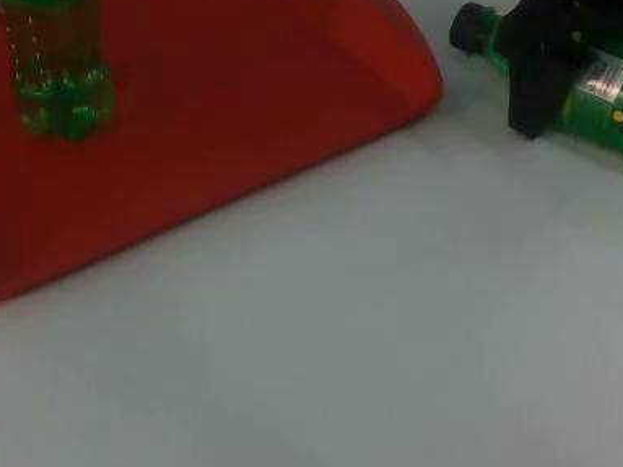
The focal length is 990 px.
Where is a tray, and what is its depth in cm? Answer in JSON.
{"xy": [205, 130], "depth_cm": 61.7}
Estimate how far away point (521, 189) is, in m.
0.584
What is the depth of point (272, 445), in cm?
47.0
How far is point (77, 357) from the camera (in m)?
0.506
